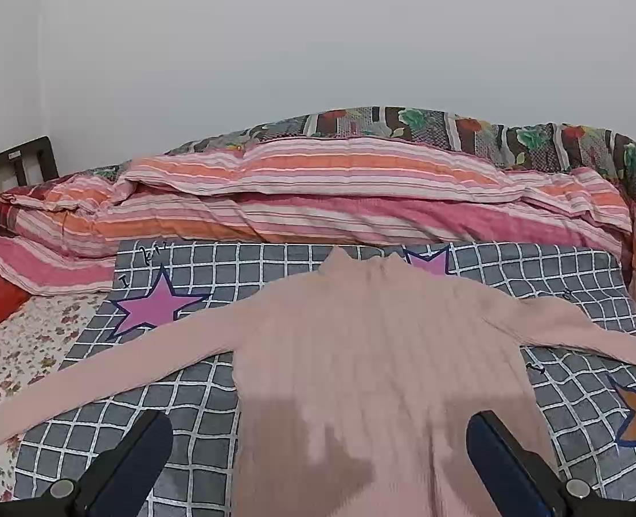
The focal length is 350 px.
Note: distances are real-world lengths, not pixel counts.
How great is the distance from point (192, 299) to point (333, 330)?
0.250 meters

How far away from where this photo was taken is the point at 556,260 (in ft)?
1.799

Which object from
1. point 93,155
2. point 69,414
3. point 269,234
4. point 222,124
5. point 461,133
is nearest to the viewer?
point 69,414

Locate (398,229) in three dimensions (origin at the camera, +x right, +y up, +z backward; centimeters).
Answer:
(14.1, 5.2, -61.1)

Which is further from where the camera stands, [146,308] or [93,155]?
[93,155]

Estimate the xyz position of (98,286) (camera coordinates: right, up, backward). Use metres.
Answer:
(-0.432, -0.040, -0.601)

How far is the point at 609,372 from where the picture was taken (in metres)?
0.352

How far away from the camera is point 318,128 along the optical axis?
69.9 centimetres

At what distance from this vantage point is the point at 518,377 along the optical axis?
35.9cm

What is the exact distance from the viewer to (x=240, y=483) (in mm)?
262

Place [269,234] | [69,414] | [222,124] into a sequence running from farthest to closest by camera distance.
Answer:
[222,124] > [269,234] > [69,414]

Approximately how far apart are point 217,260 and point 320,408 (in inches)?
13.73

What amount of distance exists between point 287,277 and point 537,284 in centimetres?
43.5

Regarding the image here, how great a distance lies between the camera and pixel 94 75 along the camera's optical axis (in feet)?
2.728

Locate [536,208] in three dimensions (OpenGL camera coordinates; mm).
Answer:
(421, 112, -591)

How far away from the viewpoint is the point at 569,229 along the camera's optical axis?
0.562 meters

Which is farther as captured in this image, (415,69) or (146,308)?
(415,69)

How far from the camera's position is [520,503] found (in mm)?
60

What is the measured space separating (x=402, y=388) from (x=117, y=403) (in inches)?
13.22

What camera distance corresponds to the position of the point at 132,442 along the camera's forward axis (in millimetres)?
76

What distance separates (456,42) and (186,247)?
742 mm

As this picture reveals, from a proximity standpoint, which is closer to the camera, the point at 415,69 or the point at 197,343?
the point at 197,343

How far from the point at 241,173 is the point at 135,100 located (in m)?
0.545
